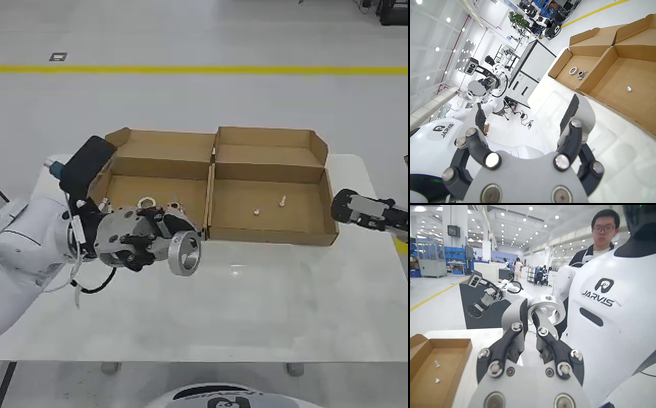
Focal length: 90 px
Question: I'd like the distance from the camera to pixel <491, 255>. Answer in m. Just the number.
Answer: 6.12

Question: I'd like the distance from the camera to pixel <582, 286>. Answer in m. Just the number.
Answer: 0.23

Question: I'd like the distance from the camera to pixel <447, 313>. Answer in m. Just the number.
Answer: 1.98

